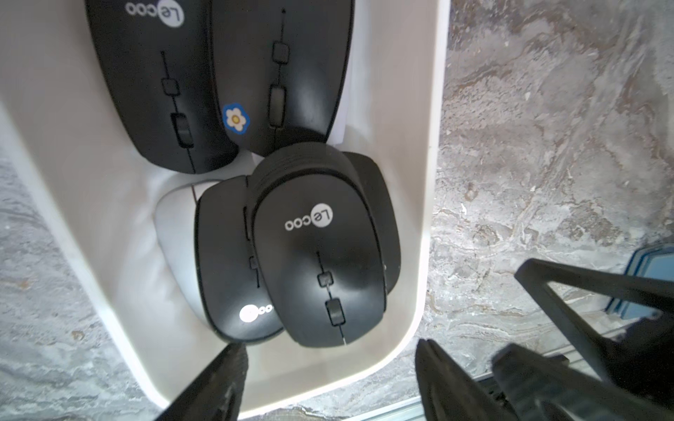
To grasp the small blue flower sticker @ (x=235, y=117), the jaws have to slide left.
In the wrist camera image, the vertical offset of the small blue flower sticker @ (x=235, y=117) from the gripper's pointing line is 3in up.
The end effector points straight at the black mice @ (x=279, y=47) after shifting 1in left and 4in up.
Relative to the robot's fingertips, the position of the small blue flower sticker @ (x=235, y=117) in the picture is higher.
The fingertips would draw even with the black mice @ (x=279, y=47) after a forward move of 2in.
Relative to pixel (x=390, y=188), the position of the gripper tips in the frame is lower.
